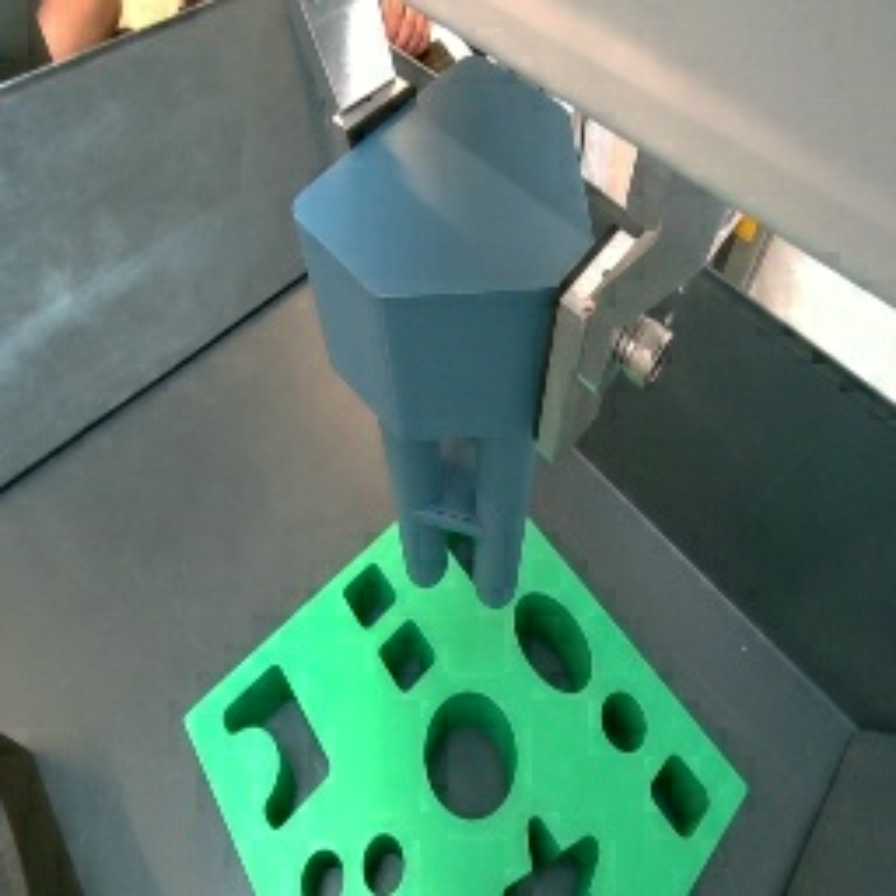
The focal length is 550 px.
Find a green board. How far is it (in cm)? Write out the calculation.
Pixel: (600, 771)
Endpoints: (194, 710), (684, 710)
Size in the image = 684 − 194 = 490 px
Real size ≈ 28.4 cm
Distance from the camera = focal length × real size / size in the image = 550 × 28.4 / 490 = 31.9 cm
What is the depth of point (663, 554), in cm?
41.9
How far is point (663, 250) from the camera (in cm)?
9.6
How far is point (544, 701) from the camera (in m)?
0.318
